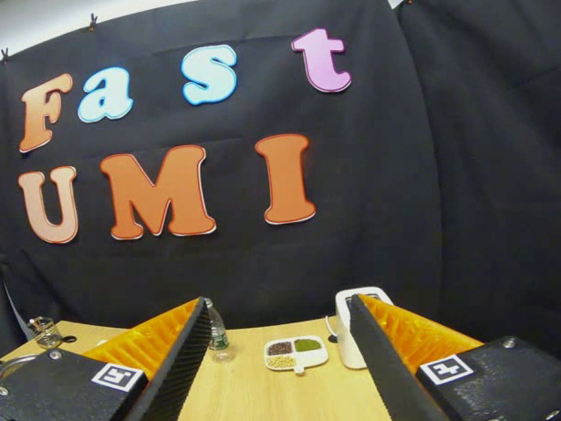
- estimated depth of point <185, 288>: 93.3 centimetres
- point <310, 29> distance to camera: 89.6 centimetres
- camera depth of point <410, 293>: 98.1 centimetres
